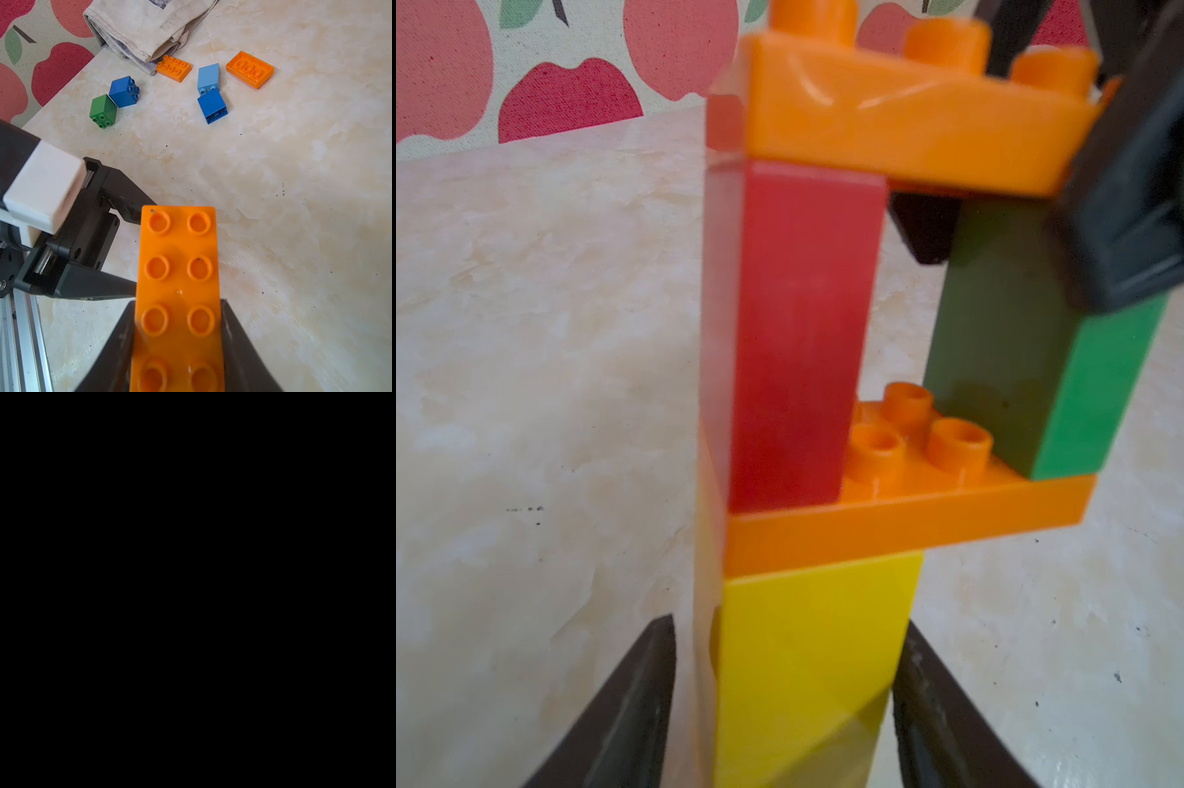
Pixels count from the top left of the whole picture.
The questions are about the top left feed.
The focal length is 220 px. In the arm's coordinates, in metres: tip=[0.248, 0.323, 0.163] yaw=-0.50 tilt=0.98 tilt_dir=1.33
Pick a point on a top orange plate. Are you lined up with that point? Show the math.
Top orange plate: pixel (178, 264)
Going straight down, the gripper lands at: (176, 314)
Error right in the picture ≈ 0.008 m
Error up in the picture ≈ 0.017 m
Picture right, in the arm's axes = (cos(yaw), sin(yaw)) = (cos(-0.50), sin(-0.50)) = (0.878, -0.479)
Picture up, in the arm's axes = (-sin(yaw), cos(yaw)) = (0.479, 0.878)
Move = error right × picture right + error up × picture up = 0.008 × (0.878, -0.479) + 0.017 × (0.479, 0.878) = (0.015, 0.011) m
Goal = tip + move = (0.248, 0.323) + (0.015, 0.011) = (0.263, 0.334) m
Length of the move = √(0.015² + 0.011²) = 0.019 m
Lined up (within 0.02 m)? 0.019 < 0.02, so yes
